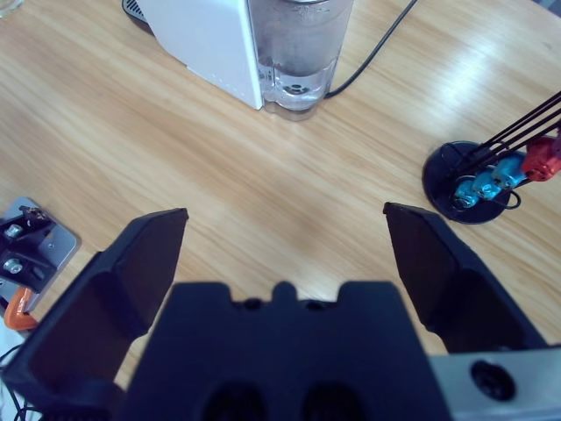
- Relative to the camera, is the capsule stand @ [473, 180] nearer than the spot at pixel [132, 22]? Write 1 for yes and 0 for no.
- 1
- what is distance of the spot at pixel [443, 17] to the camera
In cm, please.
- 38.5cm
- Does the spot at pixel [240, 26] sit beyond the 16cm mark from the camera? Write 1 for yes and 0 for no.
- 1
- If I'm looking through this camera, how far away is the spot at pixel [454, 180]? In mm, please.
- 315mm
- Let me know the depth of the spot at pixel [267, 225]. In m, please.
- 0.328m
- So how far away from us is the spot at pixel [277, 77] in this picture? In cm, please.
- 28.5cm
